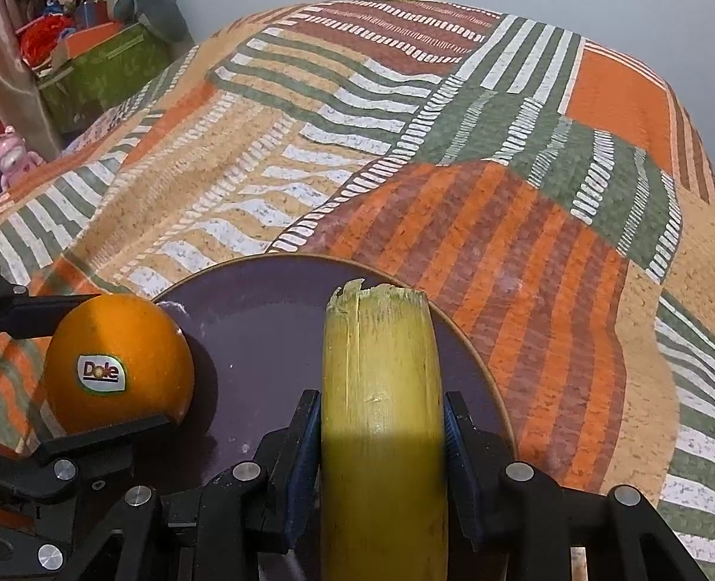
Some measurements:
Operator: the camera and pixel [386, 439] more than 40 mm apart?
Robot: Yep.
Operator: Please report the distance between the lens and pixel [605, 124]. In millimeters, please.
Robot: 241
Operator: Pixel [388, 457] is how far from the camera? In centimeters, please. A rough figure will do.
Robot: 9
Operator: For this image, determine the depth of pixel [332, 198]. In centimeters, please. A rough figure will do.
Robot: 21
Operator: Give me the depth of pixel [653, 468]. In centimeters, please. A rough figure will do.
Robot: 10
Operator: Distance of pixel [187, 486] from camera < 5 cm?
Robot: Nope.
